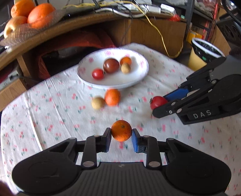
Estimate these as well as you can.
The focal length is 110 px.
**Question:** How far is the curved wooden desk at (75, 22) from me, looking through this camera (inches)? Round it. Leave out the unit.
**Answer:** 10

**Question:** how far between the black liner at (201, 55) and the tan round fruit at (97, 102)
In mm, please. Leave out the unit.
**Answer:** 681

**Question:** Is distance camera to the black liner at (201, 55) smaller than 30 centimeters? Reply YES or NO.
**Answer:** NO

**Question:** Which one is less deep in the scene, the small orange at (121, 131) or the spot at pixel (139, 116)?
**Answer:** small orange at (121, 131)

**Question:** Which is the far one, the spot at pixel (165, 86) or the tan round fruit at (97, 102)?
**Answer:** spot at pixel (165, 86)

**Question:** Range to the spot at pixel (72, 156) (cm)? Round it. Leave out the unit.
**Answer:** 7

